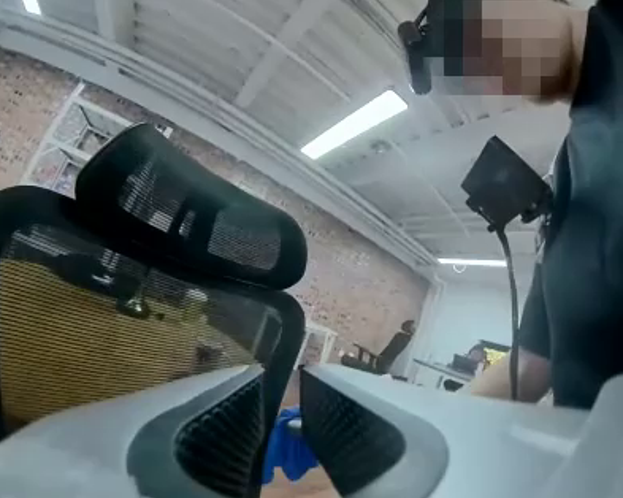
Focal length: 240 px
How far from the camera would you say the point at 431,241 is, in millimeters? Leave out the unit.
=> 4134
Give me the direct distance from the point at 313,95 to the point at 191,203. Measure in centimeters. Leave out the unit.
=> 245.1
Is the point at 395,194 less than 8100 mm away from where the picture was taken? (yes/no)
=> yes
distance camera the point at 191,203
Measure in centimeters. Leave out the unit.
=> 30.1
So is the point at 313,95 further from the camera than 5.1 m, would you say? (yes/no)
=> no
